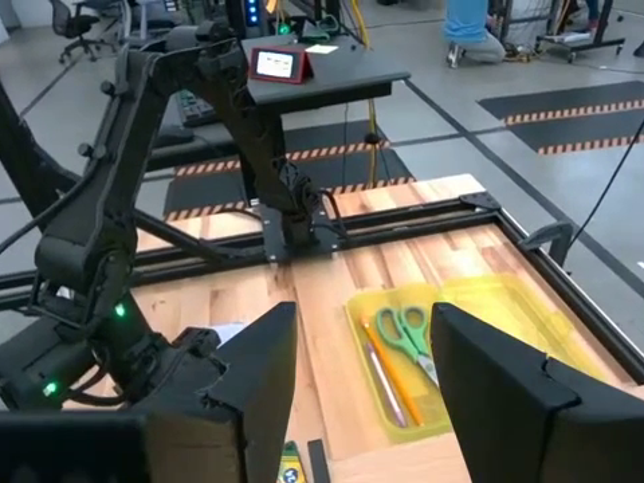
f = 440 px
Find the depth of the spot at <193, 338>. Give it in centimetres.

About 53.0cm

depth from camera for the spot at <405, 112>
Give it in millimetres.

About 3494mm

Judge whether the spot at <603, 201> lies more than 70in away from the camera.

Yes

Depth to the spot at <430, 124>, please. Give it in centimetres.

About 327.5cm

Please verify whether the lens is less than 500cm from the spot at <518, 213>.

Yes

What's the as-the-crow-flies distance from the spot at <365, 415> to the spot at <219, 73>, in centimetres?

About 42.0cm

